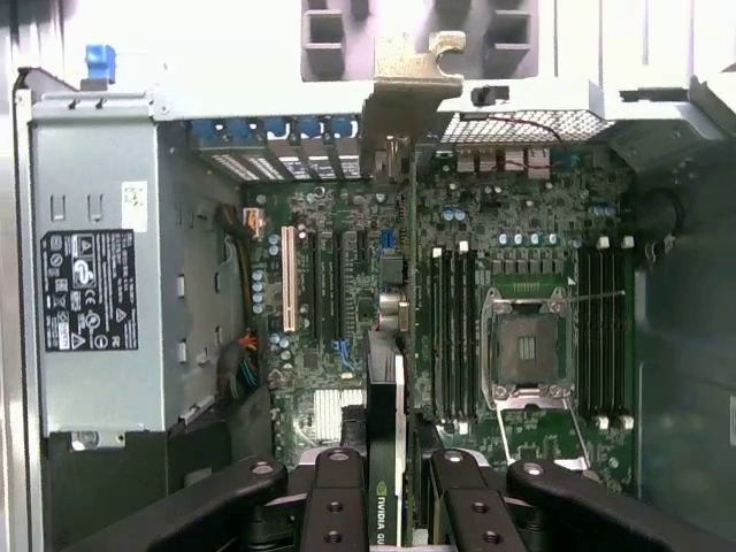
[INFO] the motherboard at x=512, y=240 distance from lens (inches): 14.9
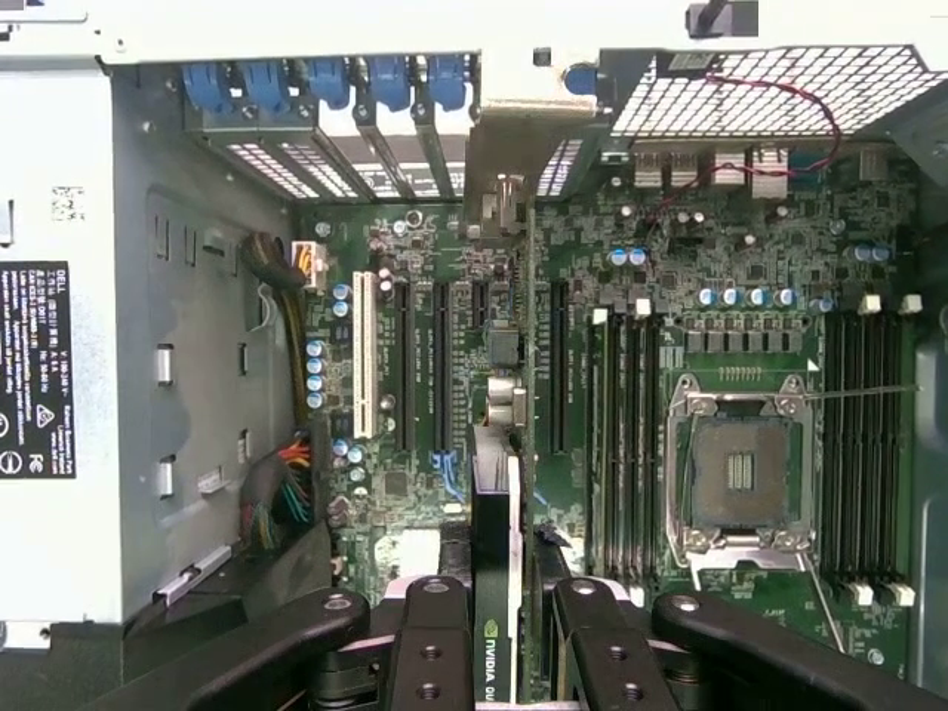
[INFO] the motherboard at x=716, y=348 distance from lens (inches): 12.0
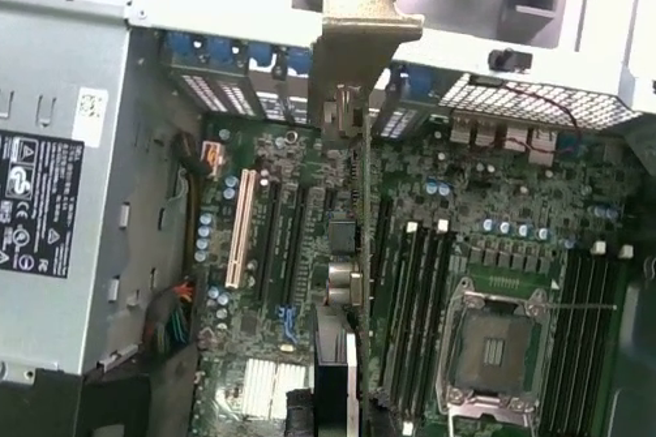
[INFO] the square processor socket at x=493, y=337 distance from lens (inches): 15.0
